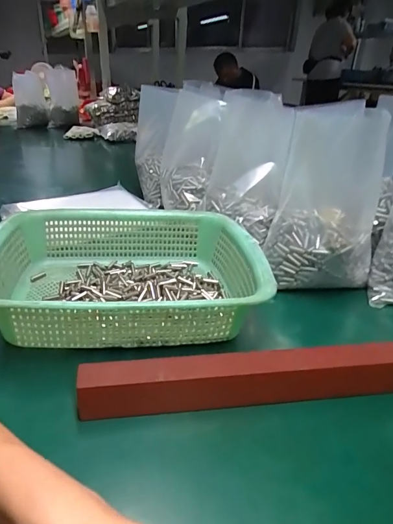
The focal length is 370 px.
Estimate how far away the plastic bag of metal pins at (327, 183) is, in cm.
48.3
